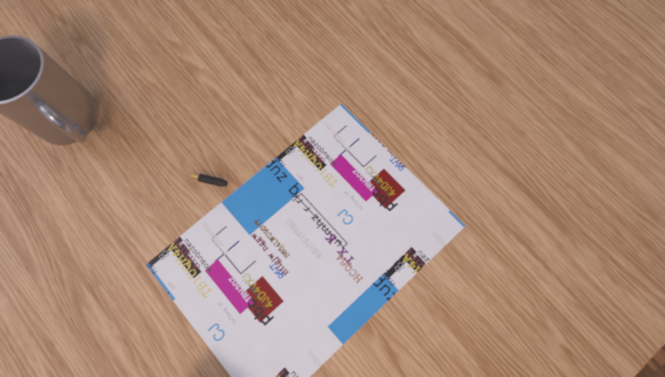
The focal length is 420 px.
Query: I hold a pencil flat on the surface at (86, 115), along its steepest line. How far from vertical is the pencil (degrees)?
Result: about 0°
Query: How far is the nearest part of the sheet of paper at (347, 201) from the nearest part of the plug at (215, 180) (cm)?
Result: about 1.0 centimetres
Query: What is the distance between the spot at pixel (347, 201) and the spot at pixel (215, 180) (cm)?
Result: about 15.5 centimetres
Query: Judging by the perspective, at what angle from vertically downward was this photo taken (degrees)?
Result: about 17°
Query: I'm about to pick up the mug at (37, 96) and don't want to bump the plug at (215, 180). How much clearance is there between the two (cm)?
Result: about 11.9 centimetres
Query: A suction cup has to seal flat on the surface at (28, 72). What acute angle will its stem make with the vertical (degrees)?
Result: about 90°
